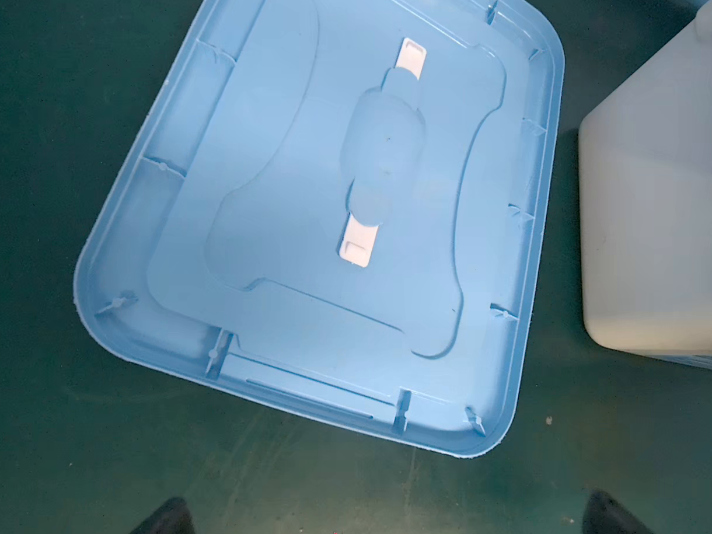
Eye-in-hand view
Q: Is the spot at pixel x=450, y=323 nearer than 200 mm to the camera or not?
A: No
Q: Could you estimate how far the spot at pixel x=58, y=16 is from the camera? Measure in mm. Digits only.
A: 219
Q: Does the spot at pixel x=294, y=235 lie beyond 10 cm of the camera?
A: Yes
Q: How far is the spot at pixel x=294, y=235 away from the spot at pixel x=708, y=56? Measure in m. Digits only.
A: 0.252
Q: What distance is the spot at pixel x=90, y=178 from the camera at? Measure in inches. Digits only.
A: 8.1
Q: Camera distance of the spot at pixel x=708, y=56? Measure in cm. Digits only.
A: 21.2
